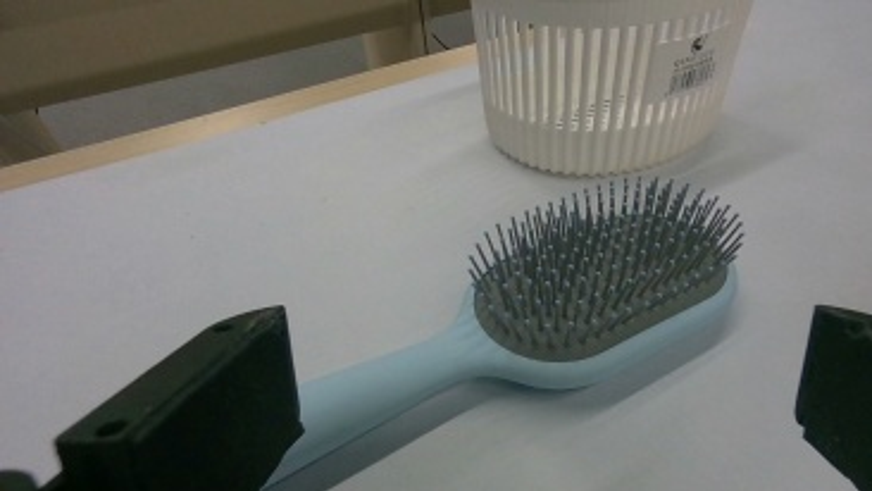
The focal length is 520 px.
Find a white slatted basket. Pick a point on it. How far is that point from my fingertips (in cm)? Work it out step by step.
Where the fingertips would meet: at (549, 320), depth ≈ 11.4 cm
White slatted basket: at (603, 70), depth ≈ 24.3 cm
Ahead = object depth - fingertip depth = 24.3 - 11.4 = 12.9 cm
Right of the fingertips ≈ 3.7 cm
Down from the fingertips ≈ -11.0 cm
Straight-line distance = √(ahead² + right² + down²) = √(12.9² + 3.7² + (-11.0)²) = 17.4 cm
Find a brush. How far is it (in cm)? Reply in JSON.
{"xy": [603, 275], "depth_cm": 20.3}
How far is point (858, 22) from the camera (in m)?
0.475
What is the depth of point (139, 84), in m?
1.391
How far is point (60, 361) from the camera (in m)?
0.217
